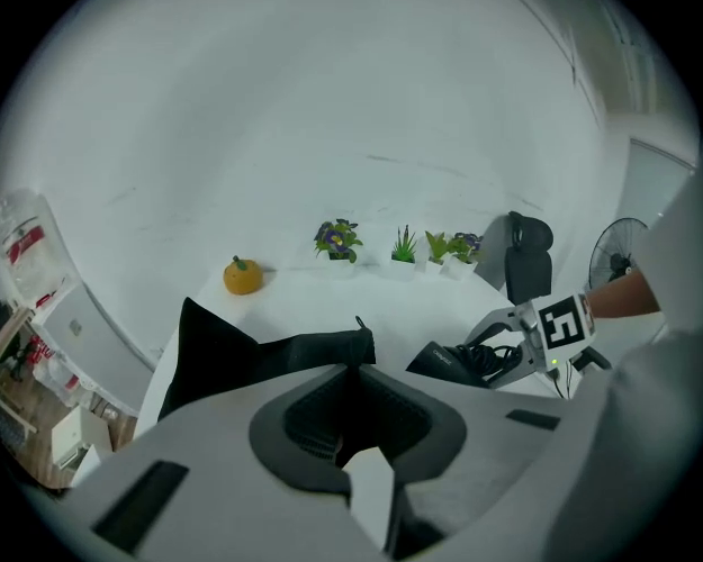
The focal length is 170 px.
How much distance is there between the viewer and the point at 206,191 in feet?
1.052

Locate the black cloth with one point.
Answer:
[258, 357]

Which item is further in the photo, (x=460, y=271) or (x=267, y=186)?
(x=460, y=271)

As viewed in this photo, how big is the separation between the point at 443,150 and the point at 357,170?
0.270 meters

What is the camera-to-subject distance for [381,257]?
54.3 cm

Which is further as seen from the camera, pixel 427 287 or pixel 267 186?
pixel 427 287

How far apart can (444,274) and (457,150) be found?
15.74 inches

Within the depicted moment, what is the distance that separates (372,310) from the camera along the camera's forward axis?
0.380 meters

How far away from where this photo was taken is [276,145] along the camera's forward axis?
1.022 feet

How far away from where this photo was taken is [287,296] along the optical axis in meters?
0.401

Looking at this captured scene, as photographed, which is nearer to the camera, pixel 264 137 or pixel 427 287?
pixel 264 137

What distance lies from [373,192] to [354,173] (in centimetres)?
7.2

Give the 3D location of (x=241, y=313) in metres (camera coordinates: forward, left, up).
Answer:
(0.340, 0.248, -0.072)

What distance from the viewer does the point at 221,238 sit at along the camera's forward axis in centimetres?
39.4

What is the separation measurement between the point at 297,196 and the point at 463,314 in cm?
51.5

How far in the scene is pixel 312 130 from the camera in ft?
1.020

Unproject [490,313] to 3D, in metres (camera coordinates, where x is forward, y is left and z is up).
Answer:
(0.236, -0.234, -0.054)

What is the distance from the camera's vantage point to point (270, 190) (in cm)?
36.6
